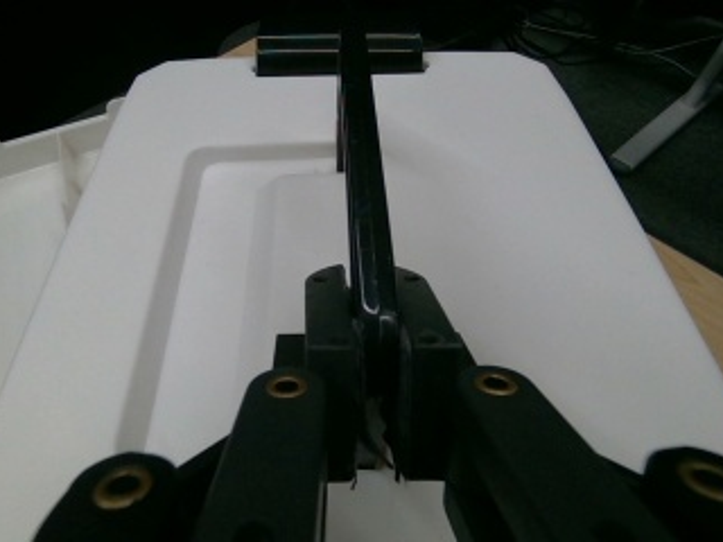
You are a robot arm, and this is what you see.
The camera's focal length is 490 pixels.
- The spot at pixel (x=346, y=380) farther than the spot at pixel (x=220, y=497) by?
- 2.6 centimeters
